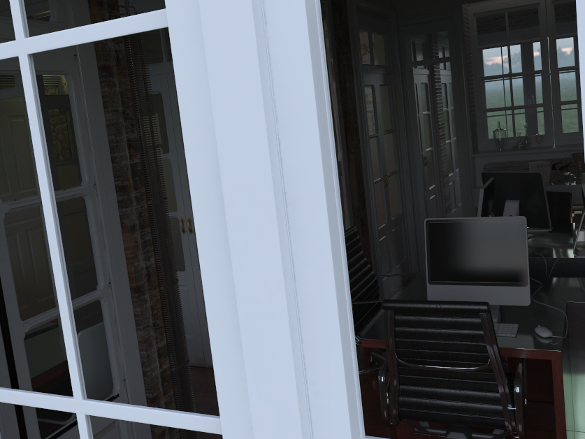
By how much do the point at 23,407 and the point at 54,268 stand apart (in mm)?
1531

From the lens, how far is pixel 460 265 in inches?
119

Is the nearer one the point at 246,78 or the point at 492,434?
the point at 246,78

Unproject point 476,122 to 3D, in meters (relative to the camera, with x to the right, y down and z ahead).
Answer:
(1.90, -1.00, 6.32)

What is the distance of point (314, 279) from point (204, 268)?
152 millimetres

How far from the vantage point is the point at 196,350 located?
15.5ft

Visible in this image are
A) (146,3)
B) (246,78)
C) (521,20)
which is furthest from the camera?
(521,20)

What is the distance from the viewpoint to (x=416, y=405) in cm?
268

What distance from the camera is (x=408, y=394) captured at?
2.70m

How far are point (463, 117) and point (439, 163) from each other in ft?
5.70

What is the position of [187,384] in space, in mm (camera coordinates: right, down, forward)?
(-500, 787, 3013)

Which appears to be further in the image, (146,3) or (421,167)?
(421,167)

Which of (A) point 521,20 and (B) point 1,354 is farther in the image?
(A) point 521,20

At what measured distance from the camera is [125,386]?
2.69m

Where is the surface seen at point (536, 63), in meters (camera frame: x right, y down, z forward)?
(2.40, -1.54, 5.98)

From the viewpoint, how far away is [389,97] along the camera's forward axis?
6.03 metres

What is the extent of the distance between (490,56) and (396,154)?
54.6 inches

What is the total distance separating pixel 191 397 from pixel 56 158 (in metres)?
1.33

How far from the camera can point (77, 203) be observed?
2.48 meters

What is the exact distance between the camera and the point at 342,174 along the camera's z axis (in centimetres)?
484

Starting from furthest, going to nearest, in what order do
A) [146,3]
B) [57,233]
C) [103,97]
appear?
[146,3], [103,97], [57,233]

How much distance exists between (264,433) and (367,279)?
3.30 m

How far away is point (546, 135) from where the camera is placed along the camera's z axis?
19.9 ft
